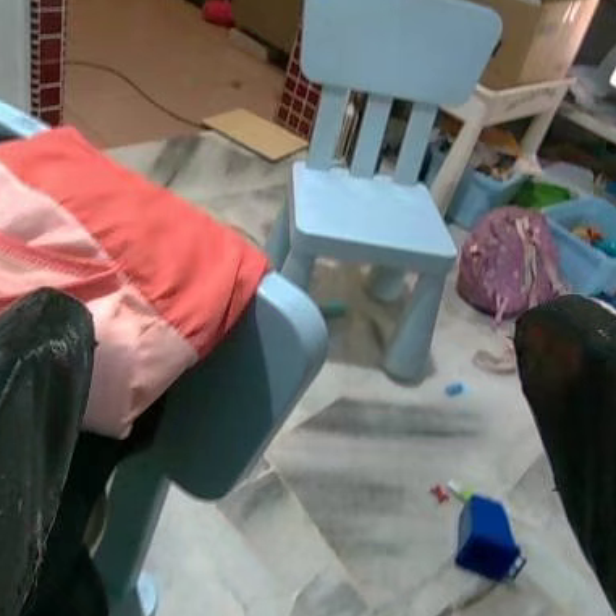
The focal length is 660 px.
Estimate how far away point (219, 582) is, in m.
0.935
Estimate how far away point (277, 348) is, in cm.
36.8
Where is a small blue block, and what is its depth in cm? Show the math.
Position in the image: (489, 552)
Opposite edges: (480, 573), (502, 506)
Size in pixels = √((502 - 480)² + (573 - 506)²) = 71 px
Physical size ≈ 11.0 cm
Distance = focal length · physical size / size in pixels = 660 · 11.0 / 71 = 102.3 cm
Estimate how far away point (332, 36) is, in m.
1.246
